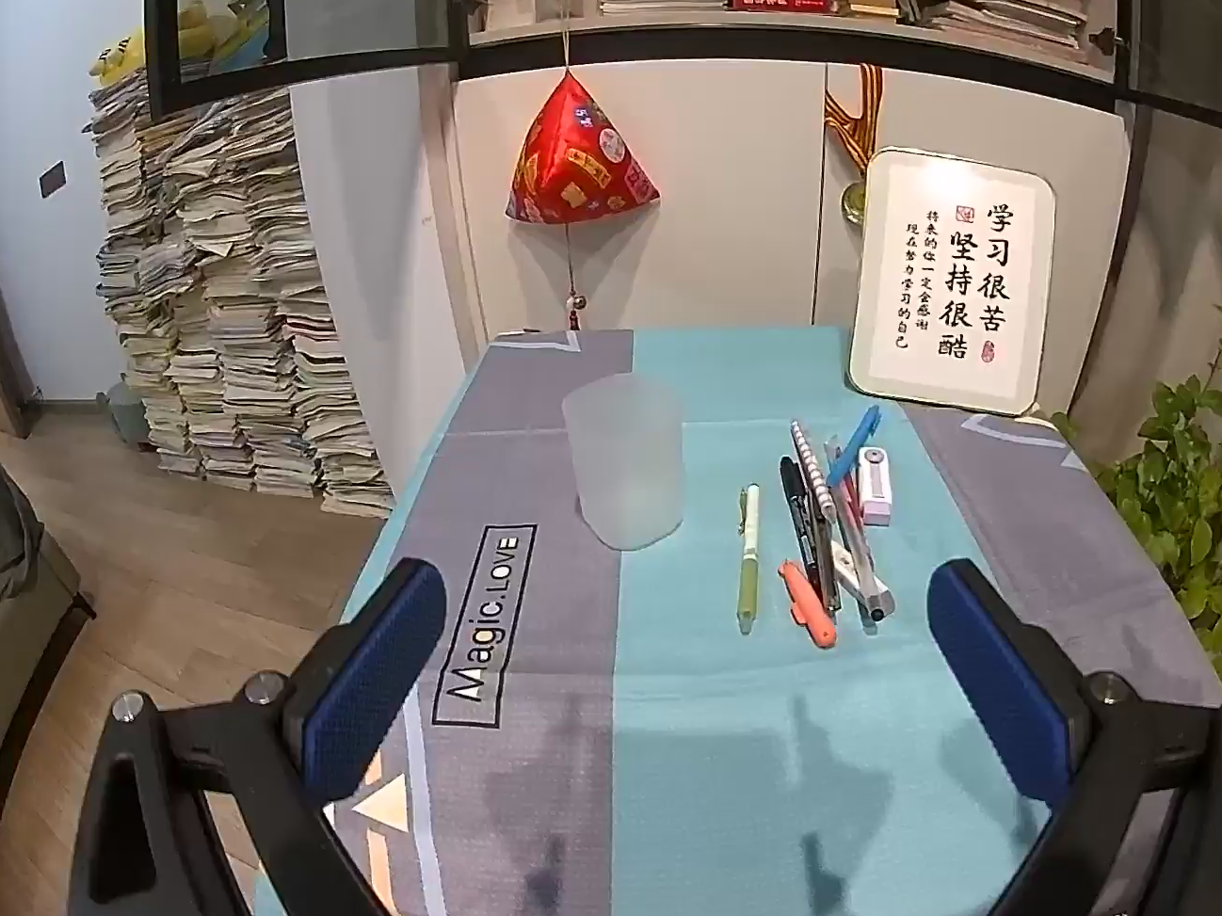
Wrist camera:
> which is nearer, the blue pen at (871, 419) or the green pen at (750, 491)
The nearer one is the green pen.
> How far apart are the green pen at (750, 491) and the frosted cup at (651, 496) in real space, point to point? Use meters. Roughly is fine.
roughly 0.09 m
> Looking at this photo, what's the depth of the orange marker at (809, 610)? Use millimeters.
Around 319 mm.
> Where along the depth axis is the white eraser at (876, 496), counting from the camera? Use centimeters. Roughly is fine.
It's about 40 cm away.
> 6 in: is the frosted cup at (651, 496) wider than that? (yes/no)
no
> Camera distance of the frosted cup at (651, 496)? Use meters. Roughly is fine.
About 0.36 m.
